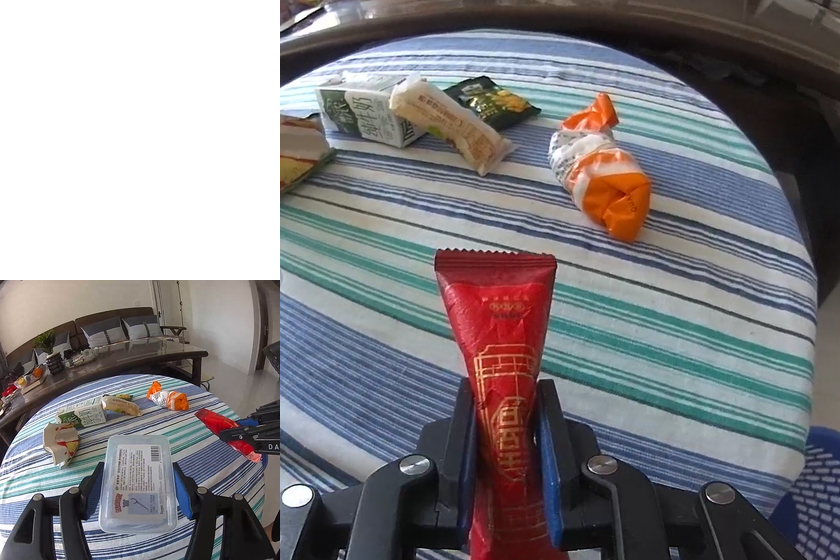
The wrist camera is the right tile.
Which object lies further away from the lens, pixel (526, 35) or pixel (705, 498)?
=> pixel (526, 35)
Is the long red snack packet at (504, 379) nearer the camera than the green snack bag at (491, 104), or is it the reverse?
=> long red snack packet
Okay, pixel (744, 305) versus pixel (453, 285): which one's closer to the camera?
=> pixel (453, 285)
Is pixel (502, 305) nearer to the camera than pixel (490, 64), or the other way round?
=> pixel (502, 305)
